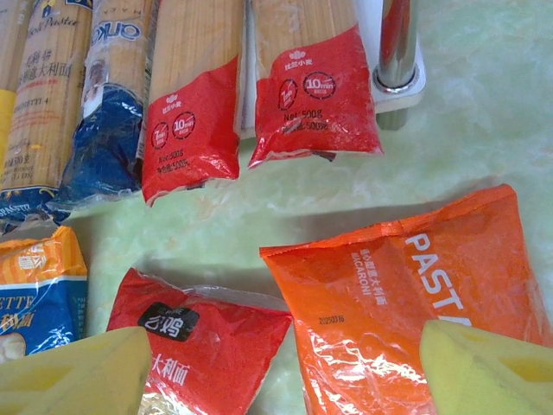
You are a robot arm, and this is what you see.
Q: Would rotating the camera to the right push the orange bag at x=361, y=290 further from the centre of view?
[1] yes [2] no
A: 2
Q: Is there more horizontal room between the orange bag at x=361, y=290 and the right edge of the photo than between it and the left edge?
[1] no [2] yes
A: 1
